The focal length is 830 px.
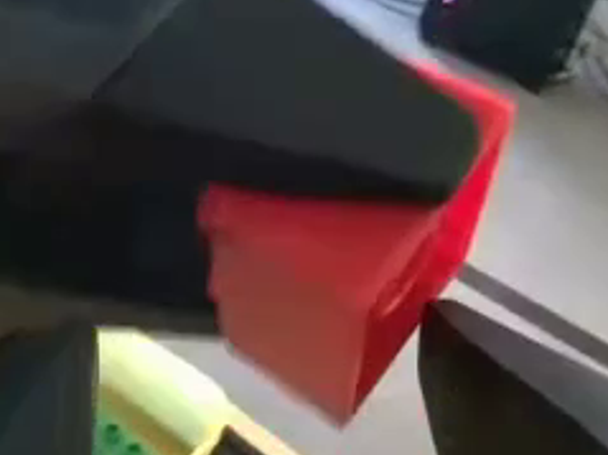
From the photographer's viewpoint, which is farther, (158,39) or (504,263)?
(504,263)

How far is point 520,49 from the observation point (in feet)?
9.012

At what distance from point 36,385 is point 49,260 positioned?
0.036 metres

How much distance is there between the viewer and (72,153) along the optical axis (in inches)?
3.34

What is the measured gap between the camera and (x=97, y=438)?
0.424m

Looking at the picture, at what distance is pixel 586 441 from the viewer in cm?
7.3

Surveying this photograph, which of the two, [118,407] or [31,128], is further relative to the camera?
[118,407]

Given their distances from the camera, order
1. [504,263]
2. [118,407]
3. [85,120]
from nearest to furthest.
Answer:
[85,120] → [118,407] → [504,263]

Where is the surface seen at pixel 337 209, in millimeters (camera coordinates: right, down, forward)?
(3, -2, 86)

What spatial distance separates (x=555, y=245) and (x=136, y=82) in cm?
218.9

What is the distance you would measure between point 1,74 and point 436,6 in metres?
2.886

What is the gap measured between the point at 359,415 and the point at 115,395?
121.4cm

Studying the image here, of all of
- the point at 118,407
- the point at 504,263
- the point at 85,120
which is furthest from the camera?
the point at 504,263

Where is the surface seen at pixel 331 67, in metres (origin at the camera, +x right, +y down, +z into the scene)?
(0.003, -0.016, 0.085)

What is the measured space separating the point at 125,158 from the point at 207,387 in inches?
13.58

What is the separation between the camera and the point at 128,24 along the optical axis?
8.3cm

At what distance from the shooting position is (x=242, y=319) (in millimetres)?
96

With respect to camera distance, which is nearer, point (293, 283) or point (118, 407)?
point (293, 283)

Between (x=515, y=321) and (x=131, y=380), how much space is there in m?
1.575

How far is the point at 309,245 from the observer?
8.4cm

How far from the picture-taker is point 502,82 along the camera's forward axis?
2772 millimetres

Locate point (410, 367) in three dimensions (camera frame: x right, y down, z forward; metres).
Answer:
(0.209, 0.282, 1.734)

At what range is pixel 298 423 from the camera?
1570 millimetres
